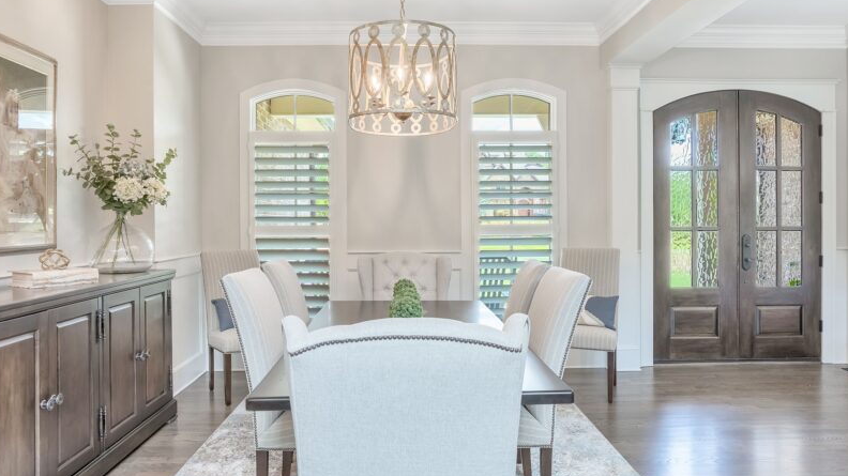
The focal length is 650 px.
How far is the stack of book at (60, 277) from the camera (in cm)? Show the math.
Edge pixels: (11, 281), (99, 274)
Real span ≈ 39.6 cm
Span in pixels = √((99 − 11)² + (281 − 274)²) = 88 px
Depth = focal length × real span ÷ span in pixels = 650 × 39.6 ÷ 88 = 292.5 cm
